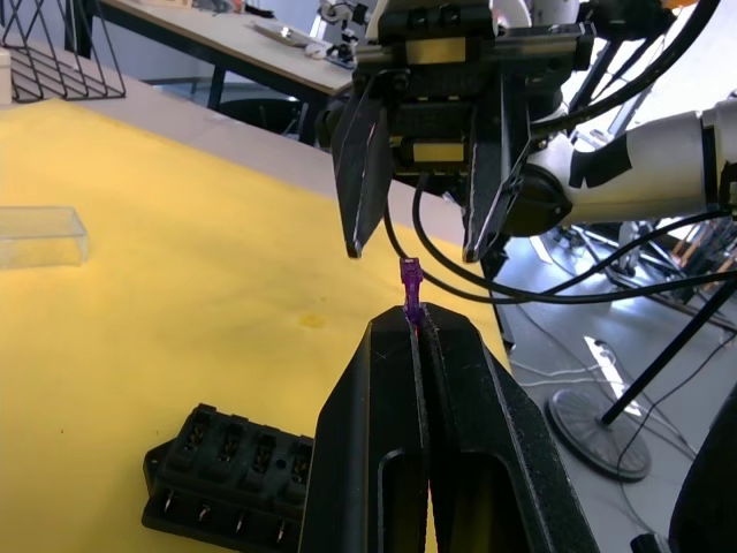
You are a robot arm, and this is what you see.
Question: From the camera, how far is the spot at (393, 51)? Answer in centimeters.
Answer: about 15.6 centimeters

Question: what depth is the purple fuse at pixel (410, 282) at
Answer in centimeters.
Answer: about 9.9 centimeters

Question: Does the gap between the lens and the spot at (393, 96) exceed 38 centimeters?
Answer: no

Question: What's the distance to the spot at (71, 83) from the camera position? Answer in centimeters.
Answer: about 56.7 centimeters

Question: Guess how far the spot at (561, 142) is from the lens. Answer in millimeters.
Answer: about 309 millimeters

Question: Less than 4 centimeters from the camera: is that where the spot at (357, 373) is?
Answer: no

